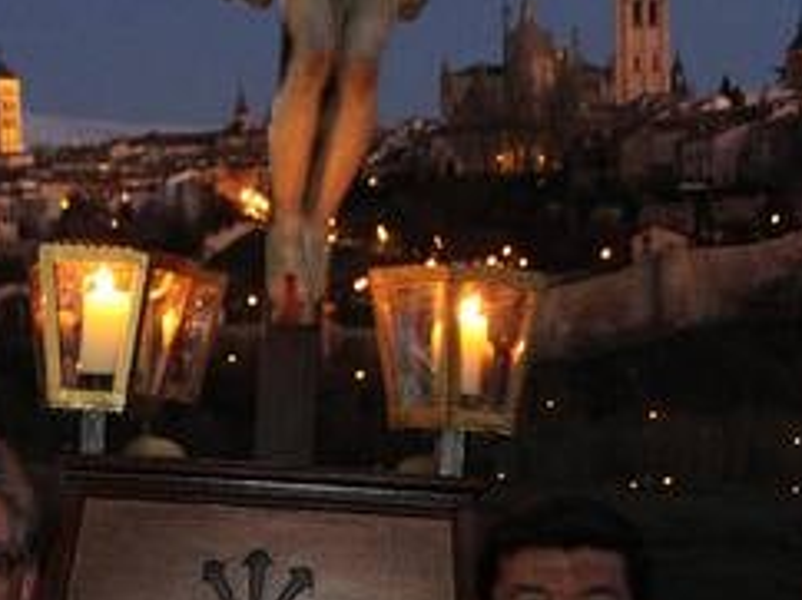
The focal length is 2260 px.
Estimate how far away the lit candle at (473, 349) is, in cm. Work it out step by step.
Endpoints: (470, 283), (475, 396)
Real size ≈ 28.8 cm
Size in the image = √((475 − 470)² + (396 − 283)²) = 113 px
Depth = focal length × real size ÷ size in the image = 2260 × 28.8 ÷ 113 = 576.0 cm
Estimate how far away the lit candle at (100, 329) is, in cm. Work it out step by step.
Endpoints: (113, 268), (108, 396)
Real size ≈ 32.1 cm
Size in the image = √((113 − 108)² + (396 − 268)²) = 128 px
Depth = focal length × real size ÷ size in the image = 2260 × 32.1 ÷ 128 = 566.8 cm
